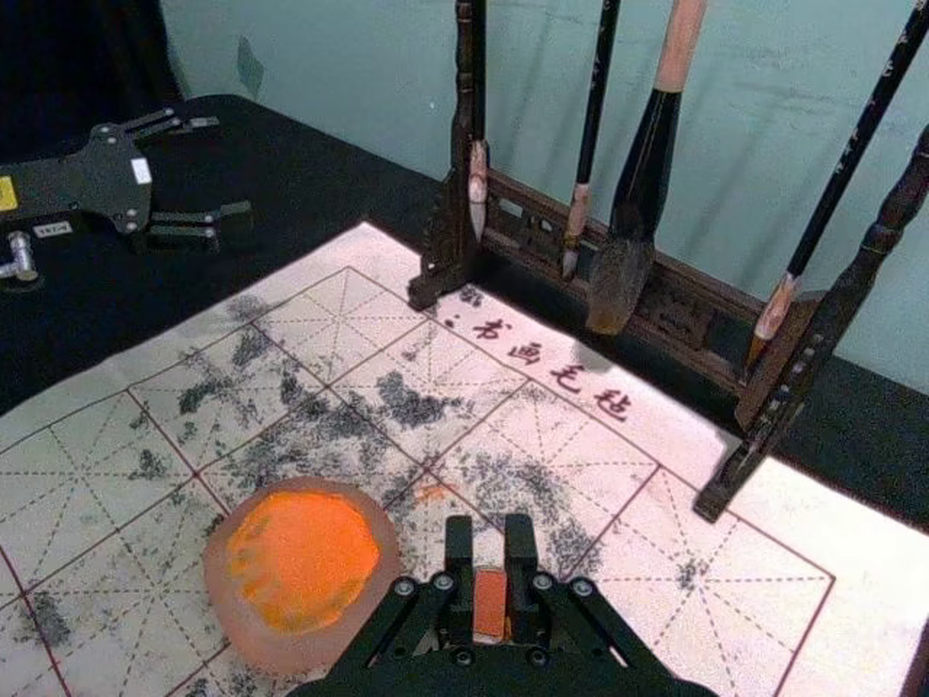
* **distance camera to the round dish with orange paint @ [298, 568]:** 285 mm.
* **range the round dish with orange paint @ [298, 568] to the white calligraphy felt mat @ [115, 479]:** 142 mm.
